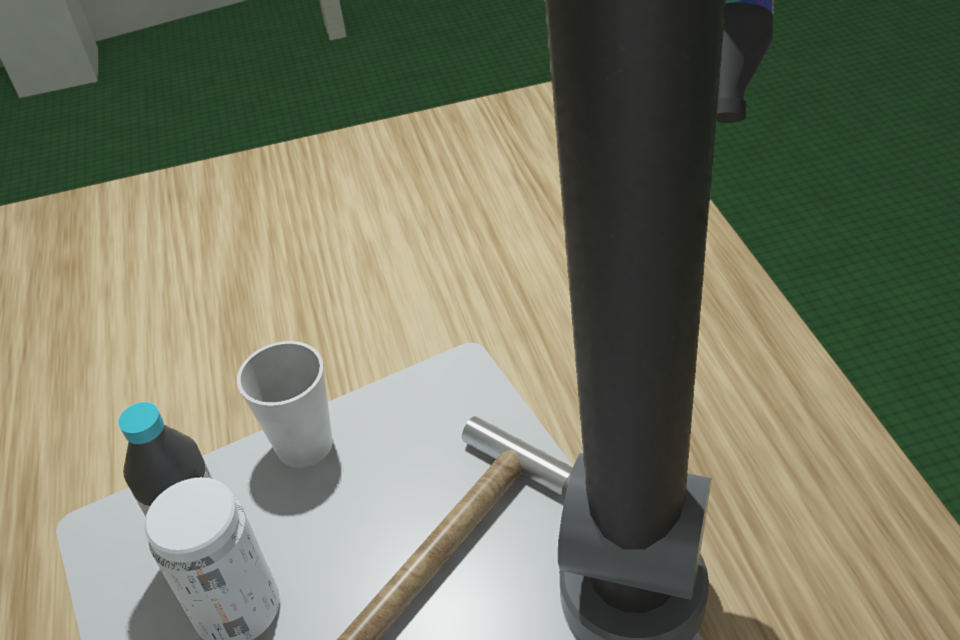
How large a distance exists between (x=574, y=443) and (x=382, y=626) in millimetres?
247

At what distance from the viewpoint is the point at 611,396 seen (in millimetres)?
530

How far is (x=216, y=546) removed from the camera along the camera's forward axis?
699 millimetres

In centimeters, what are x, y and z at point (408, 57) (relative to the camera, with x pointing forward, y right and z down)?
(317.9, -23.2, -85.2)

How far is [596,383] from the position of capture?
1.735 ft

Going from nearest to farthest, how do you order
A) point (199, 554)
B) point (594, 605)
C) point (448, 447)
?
point (199, 554) < point (594, 605) < point (448, 447)

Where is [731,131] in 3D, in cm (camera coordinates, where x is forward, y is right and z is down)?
(273.0, 70.1, -52.5)

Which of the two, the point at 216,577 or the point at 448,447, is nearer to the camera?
the point at 216,577

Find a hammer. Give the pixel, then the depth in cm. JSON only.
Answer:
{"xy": [460, 521], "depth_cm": 82.2}

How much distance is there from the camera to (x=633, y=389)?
0.518 meters

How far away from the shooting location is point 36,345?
1.059m

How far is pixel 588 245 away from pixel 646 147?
0.069m

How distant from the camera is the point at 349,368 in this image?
994 mm

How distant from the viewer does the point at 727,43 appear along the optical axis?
809mm

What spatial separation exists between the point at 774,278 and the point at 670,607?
5.505 ft

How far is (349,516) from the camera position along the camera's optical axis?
86.4 centimetres

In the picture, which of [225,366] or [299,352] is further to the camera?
[225,366]

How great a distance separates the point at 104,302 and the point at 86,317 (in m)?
0.027

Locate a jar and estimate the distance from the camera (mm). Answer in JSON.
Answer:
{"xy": [212, 560], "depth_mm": 702}
